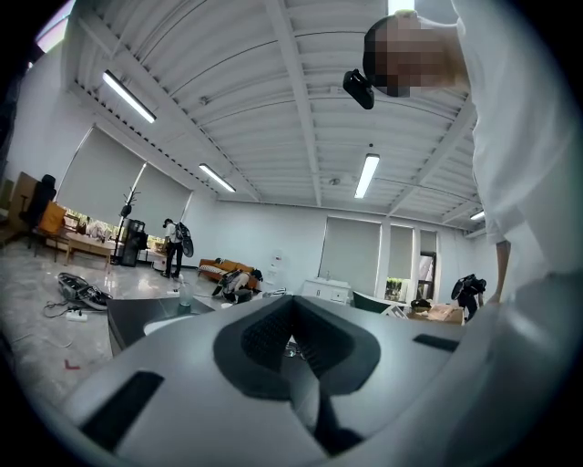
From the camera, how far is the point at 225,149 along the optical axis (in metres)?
2.418

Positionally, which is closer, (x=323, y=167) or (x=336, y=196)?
(x=323, y=167)

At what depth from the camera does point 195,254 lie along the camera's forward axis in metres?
4.381

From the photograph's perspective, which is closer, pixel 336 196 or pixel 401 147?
pixel 401 147

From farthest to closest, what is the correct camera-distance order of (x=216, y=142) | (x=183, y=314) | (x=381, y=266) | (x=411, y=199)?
(x=381, y=266), (x=411, y=199), (x=216, y=142), (x=183, y=314)

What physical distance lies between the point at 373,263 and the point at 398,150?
110.48 inches

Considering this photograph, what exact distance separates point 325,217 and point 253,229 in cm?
224.5

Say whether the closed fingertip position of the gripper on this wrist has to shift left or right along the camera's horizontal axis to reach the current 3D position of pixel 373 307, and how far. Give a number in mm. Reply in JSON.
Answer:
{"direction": "right", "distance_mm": 1591}

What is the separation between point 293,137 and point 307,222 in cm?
241.6

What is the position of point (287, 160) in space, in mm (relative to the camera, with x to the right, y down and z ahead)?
(-74, -1399, 2518)

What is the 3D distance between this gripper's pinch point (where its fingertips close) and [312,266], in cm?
367.5

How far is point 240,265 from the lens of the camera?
12.717ft

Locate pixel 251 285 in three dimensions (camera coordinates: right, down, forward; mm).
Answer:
(-1084, 1482, 3577)

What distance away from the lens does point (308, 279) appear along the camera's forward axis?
308.5 centimetres

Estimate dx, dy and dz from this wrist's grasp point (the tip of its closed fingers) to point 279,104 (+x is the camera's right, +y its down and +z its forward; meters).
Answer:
(-0.163, -1.702, 1.296)

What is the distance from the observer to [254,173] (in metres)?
3.202

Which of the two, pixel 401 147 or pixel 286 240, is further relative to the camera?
pixel 286 240

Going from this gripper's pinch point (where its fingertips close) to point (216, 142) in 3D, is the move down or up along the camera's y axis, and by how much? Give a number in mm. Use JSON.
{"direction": "up", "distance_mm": 1800}

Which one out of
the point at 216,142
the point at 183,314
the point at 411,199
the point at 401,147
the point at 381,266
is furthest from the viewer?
the point at 381,266

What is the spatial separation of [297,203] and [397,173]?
2.657 m

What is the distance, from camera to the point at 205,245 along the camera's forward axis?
453.6 centimetres

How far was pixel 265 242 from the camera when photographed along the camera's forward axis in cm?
408.3

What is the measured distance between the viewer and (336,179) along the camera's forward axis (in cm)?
223.3

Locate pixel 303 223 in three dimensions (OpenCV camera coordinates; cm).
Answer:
(36.7, -21.9, 397.9)

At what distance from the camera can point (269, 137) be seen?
2.016m

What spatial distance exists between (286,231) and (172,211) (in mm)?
3710

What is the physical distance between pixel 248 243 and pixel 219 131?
3091 mm
